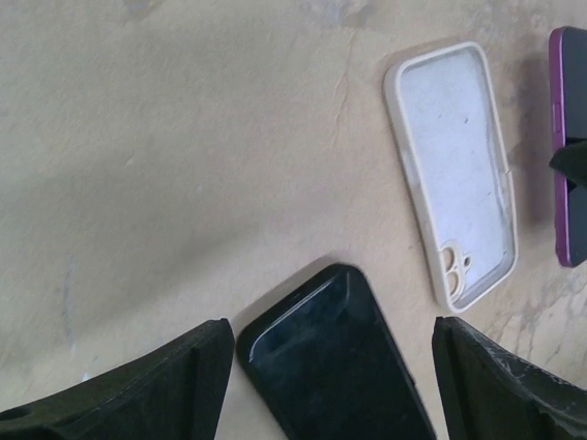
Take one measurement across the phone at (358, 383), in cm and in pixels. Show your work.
Physical size ≈ 7.4 cm
Edges: (285, 432), (400, 357)
Size in pixels = √((400 - 285)² + (432 - 357)²) = 137 px
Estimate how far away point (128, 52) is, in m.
0.162
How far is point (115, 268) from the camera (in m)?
0.170
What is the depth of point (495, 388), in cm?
9.2
